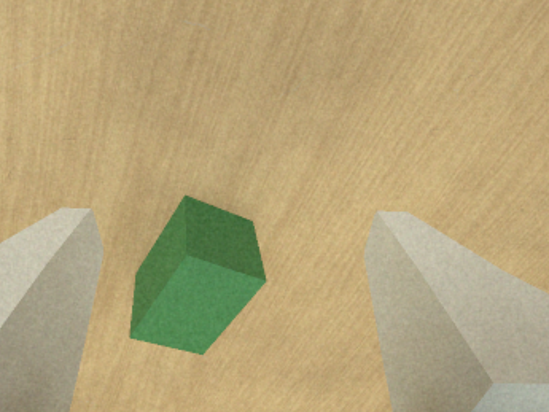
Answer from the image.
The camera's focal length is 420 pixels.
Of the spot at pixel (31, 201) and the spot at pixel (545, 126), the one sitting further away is the spot at pixel (545, 126).
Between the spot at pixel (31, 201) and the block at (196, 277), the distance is 83 mm.
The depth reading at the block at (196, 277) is 170 mm.
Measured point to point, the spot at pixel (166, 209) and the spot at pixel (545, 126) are 181 mm apart.
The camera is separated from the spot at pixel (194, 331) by 192 mm.
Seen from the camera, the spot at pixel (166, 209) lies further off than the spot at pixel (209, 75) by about 36 mm.
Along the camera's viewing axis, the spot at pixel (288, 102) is 173 mm out.
